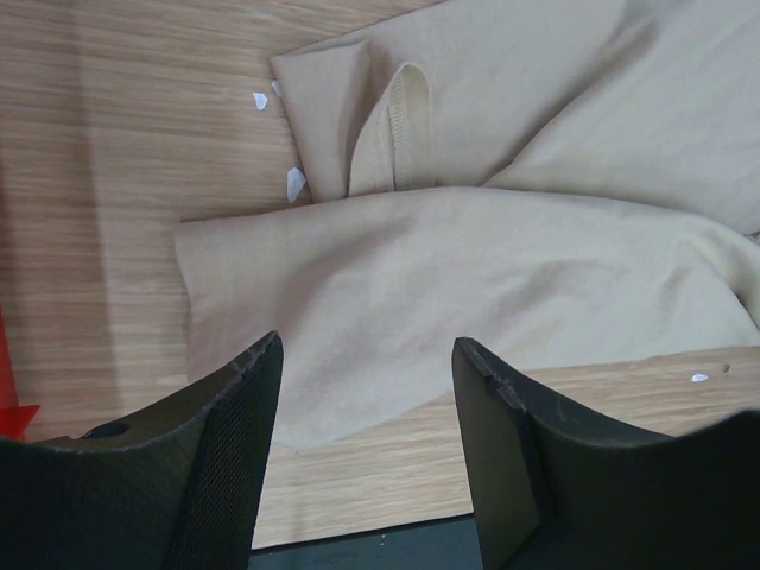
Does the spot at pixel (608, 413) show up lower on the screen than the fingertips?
yes
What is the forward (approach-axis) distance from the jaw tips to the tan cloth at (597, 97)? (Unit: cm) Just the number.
17
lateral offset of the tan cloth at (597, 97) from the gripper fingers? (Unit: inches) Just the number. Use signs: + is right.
+5
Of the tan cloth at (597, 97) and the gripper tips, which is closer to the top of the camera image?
the tan cloth at (597, 97)
